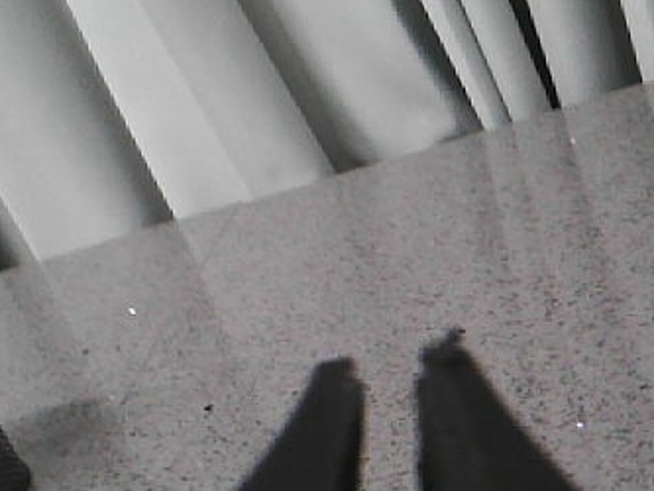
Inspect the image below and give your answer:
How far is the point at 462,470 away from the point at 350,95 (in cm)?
64.0

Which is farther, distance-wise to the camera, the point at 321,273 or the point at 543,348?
the point at 321,273

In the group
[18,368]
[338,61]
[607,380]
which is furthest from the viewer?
[338,61]

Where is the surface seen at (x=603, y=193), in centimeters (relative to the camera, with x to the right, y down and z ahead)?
(14.8, -2.7, 50.5)

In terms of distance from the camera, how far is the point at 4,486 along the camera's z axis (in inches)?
17.62

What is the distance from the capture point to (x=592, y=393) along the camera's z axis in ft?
1.188

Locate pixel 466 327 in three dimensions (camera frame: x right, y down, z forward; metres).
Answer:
(0.063, 0.037, 0.438)

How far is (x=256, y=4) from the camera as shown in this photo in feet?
2.275

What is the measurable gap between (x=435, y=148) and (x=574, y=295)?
0.255 metres

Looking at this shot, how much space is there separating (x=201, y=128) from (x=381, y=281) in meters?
0.240

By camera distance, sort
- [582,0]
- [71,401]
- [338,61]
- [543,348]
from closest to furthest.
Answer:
[543,348], [71,401], [582,0], [338,61]

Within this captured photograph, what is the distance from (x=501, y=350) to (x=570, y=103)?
319mm

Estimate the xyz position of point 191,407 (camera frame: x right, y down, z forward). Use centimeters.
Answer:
(-6.4, 7.7, 47.4)

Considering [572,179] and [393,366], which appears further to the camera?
[572,179]

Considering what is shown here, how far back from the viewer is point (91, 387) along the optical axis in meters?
0.537

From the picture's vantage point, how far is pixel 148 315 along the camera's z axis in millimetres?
594

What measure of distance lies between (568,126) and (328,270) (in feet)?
0.605

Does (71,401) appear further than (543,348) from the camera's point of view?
Yes

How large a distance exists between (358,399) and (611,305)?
329mm

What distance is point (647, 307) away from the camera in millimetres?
396

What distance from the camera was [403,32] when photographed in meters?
0.676

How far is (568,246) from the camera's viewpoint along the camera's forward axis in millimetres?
468

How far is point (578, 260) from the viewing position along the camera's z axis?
45.3 cm
